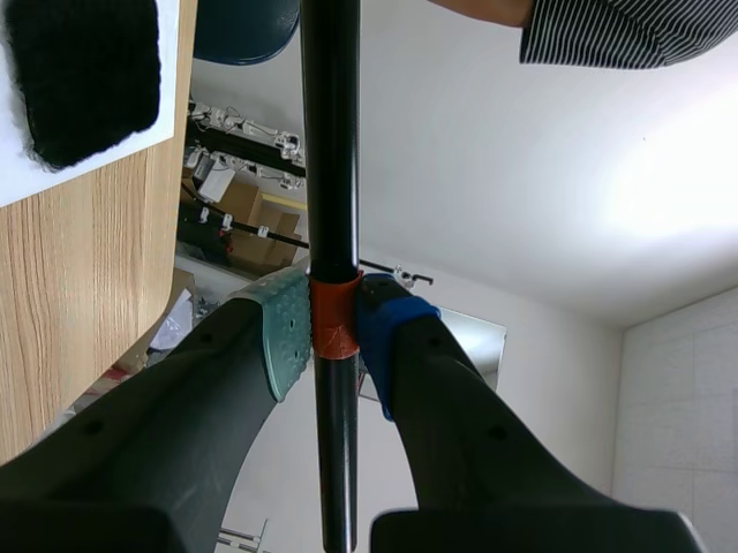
the point at (315, 512) camera depth	7.0 feet.
nearer to lens (the point at (98, 81) / the point at (516, 402))	The point at (98, 81).
depth to the point at (701, 381)	6.4 feet.
sensor-to-point at (565, 72) distance	4.1 feet.
depth to the point at (427, 242)	7.7 feet.
